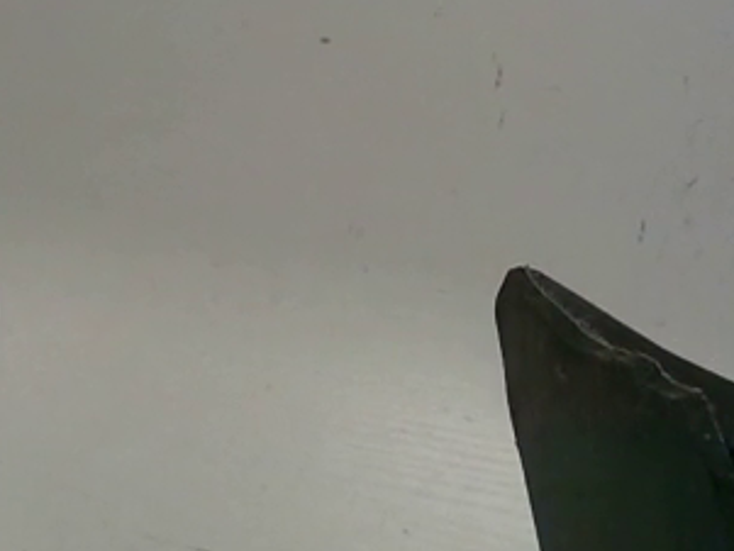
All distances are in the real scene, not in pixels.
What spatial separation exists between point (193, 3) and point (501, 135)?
233 mm

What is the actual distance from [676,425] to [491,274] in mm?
395

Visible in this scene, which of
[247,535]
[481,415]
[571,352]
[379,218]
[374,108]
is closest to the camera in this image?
[571,352]

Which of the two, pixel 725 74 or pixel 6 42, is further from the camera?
pixel 6 42

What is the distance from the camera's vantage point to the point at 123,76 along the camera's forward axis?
1.914 ft

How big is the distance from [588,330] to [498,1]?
0.528 meters

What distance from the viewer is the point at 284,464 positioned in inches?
16.90

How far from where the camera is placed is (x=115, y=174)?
53.6 centimetres

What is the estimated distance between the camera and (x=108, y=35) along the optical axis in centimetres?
60.9

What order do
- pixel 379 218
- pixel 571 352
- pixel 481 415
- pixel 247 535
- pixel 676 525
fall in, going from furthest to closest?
pixel 379 218, pixel 481 415, pixel 247 535, pixel 571 352, pixel 676 525

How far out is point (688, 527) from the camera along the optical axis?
0.286ft

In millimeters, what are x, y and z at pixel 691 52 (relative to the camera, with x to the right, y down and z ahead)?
(191, -132, 571)

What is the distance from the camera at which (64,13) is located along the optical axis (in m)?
0.625

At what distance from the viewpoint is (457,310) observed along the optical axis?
47.2cm

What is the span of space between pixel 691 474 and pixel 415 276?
1.312 feet

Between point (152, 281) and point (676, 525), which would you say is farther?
point (152, 281)

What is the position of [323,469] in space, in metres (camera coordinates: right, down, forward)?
(-0.020, 0.084, 0.427)

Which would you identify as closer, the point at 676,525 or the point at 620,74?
the point at 676,525

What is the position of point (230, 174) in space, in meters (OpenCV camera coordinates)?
(-0.077, -0.057, 0.531)

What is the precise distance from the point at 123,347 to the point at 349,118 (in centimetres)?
18.9

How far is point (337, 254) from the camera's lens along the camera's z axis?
0.495 metres

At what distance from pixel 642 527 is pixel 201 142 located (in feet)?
1.566

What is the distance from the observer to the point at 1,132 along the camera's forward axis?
55.9cm
